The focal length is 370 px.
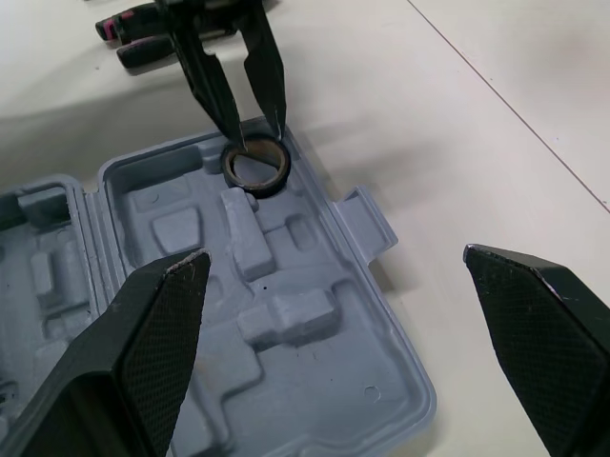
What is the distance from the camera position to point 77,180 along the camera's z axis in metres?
0.212

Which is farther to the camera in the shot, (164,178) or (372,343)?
(164,178)

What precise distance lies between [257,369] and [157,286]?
124mm

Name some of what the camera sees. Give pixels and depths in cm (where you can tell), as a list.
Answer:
- dark ring [256,163]
- tray [285,314]: 19.0 cm

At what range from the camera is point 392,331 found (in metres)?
0.186

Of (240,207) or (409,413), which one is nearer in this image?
(409,413)

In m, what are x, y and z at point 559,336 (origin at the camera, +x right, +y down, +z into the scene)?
(0.045, 0.019, 0.066)

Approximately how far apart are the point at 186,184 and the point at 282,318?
0.105 m

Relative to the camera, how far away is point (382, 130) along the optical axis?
0.269m

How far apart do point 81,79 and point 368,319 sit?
269 millimetres

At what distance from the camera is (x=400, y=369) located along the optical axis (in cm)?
18.1

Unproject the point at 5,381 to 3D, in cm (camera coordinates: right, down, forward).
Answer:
(-14.2, 7.1, 17.3)

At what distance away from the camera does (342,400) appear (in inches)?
6.99

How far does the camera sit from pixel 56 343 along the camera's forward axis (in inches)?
7.07

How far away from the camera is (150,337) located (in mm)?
65

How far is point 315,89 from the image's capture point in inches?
11.20

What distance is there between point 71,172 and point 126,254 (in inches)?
3.15
